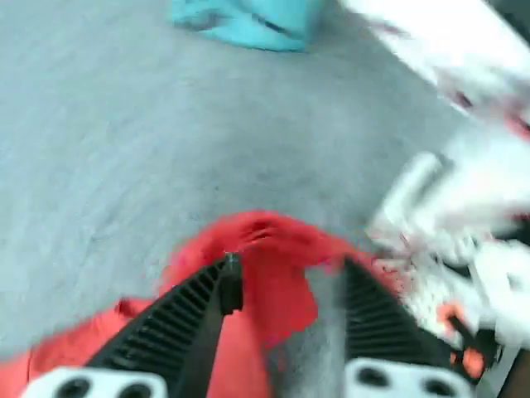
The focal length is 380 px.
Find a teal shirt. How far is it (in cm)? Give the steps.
Pixel: (248, 21)
Endpoints: (176, 25), (311, 25)
Span in pixels = 311 − 176 = 135 px
Physical span ≈ 14.3 cm
Distance = focal length × physical span ÷ span in pixels = 380 × 14.3 ÷ 135 = 40.3 cm
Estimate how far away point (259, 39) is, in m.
0.374
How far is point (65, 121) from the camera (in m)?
0.373
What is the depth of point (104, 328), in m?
0.310
